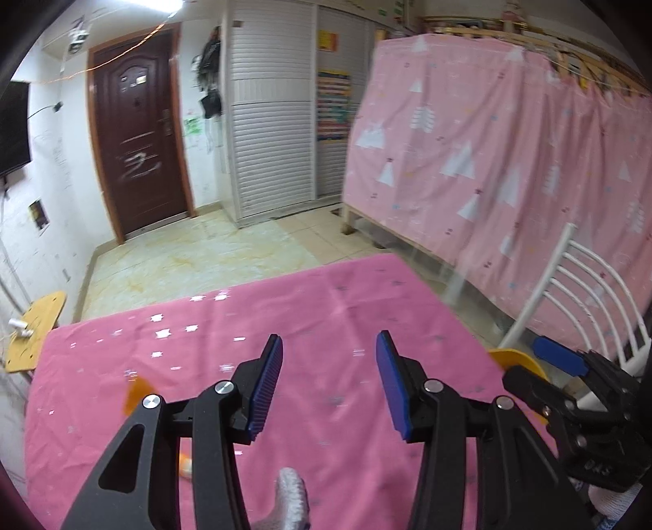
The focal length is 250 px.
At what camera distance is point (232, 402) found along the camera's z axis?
72 mm

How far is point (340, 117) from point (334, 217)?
962 millimetres

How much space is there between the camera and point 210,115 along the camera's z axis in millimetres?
1420

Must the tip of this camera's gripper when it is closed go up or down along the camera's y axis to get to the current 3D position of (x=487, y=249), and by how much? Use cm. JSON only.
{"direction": "up", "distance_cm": 17.1}

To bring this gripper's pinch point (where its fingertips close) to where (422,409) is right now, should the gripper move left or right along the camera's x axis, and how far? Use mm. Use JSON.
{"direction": "right", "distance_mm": 31}

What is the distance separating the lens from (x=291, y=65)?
1404 mm

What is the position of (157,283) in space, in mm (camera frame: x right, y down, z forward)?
(-1179, 36, 1441)

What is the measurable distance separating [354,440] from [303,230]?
1906mm

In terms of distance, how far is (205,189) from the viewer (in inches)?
85.68

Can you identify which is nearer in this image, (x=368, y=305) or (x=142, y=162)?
(x=368, y=305)

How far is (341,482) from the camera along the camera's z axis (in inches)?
5.38

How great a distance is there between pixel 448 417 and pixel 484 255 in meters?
1.23

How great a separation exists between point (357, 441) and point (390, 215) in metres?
1.46

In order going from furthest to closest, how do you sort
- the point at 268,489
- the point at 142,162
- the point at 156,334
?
the point at 142,162
the point at 156,334
the point at 268,489

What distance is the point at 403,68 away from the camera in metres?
1.07

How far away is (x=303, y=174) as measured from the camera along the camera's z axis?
6.770ft

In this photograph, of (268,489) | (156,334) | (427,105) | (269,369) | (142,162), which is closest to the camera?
(269,369)

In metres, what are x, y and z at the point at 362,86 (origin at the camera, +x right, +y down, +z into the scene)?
(0.327, -1.827, 1.866)

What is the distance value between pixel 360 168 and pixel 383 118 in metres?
0.38

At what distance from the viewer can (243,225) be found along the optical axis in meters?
2.02

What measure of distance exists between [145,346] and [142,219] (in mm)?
2452

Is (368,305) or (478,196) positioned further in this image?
(478,196)

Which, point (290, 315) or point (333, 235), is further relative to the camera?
point (333, 235)

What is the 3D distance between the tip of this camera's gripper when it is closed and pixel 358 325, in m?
0.14

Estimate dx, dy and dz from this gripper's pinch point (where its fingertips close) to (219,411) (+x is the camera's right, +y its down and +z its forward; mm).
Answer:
(-33, 6, -66)

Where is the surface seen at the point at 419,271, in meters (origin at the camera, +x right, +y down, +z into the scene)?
(0.566, -0.041, 1.483)

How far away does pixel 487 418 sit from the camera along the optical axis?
0.06 meters
